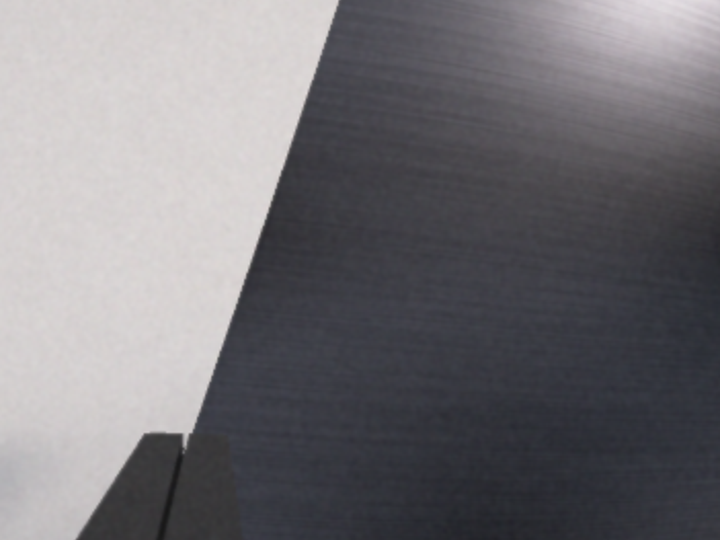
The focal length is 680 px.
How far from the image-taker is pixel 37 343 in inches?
5.97

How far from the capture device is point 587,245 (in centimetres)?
17.9

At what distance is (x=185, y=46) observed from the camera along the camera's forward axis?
14.9cm

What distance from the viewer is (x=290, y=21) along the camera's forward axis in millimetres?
153

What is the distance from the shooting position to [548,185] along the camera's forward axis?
174 millimetres

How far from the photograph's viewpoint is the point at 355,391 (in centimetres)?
17.2
